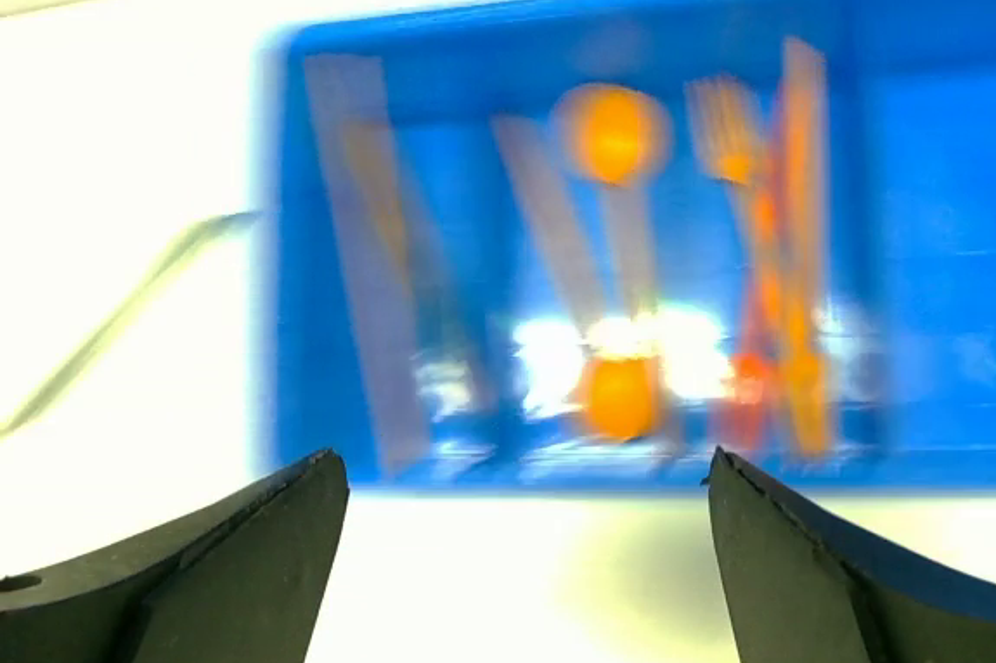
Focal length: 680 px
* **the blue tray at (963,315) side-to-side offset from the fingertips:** right by 195 mm
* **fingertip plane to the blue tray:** 144 mm
